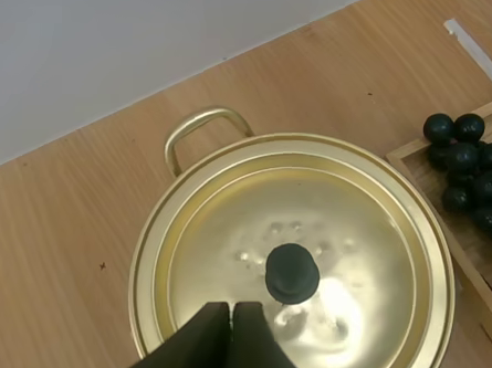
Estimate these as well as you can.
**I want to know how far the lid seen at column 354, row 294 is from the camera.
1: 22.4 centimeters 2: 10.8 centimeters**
1

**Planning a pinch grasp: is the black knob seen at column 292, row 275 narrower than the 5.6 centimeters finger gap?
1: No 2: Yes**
2

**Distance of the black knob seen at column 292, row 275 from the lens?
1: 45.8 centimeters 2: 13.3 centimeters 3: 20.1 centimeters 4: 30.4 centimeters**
3

